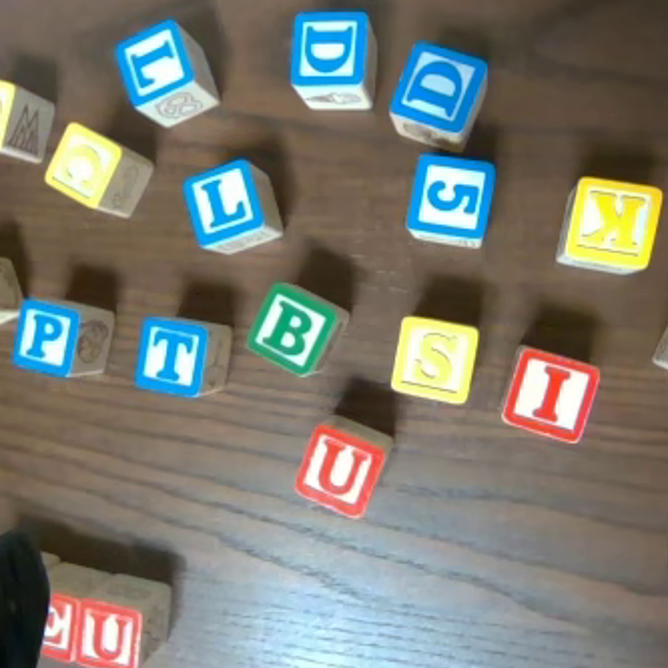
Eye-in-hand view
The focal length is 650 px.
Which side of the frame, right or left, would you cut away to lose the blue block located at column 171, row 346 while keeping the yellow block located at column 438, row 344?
left
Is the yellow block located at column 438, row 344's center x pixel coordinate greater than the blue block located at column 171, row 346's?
yes
